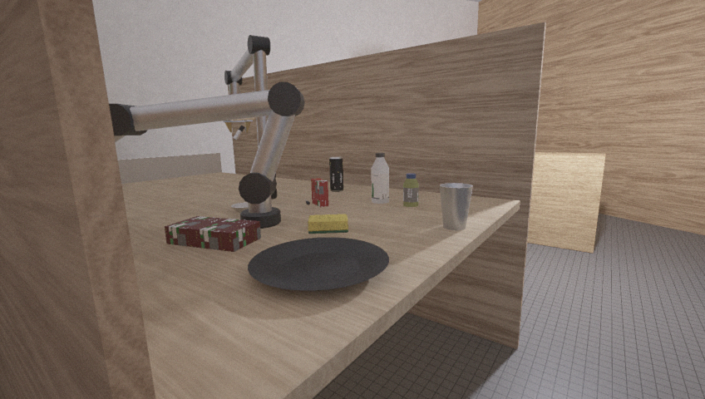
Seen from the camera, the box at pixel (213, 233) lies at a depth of twenty-seven inches.
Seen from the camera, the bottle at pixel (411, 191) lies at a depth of forty inches.
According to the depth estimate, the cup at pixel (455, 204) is thirty inches from the camera.
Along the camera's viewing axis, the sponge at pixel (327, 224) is thirty inches out.
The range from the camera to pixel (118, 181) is seven inches.
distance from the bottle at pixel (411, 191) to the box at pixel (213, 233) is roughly twenty-three inches
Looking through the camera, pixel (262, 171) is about thirty-two inches away.
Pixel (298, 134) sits seventy-one inches from the camera.
